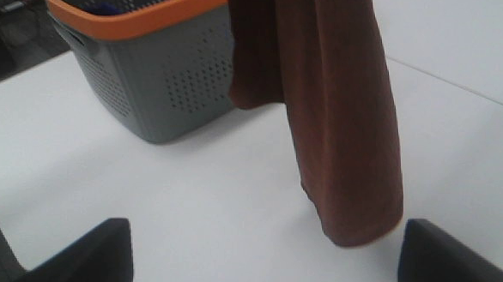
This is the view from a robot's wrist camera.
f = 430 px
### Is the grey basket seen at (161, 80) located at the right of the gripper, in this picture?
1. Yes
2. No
2

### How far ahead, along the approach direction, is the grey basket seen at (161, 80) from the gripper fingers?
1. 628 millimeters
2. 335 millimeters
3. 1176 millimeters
2

